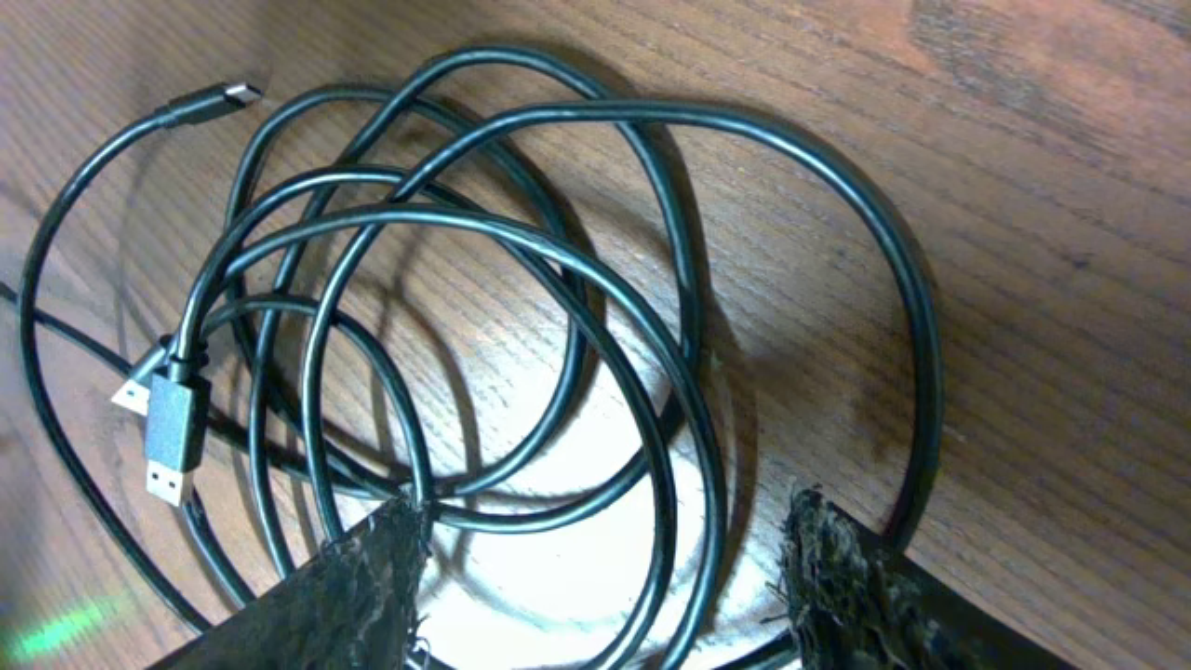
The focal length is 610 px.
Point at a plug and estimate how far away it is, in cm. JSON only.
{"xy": [179, 399], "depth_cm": 14.5}
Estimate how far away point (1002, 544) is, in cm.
10.8
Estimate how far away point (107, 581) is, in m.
0.22
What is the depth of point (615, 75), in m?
0.14
